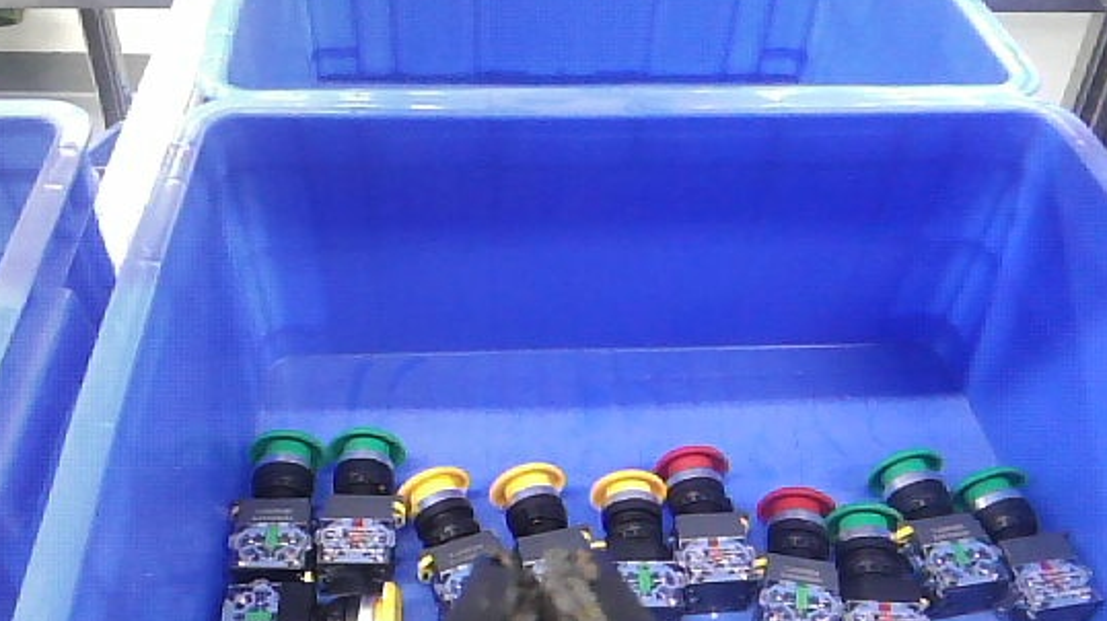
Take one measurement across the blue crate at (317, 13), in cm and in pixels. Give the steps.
Physical size ≈ 42.5 cm
Opposite edges: (214, 18), (990, 14)
Size in the image = √((990 - 214)² + (18 - 14)²) = 776 px
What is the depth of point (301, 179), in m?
0.493
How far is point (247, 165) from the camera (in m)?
0.482
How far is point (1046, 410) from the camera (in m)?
0.501
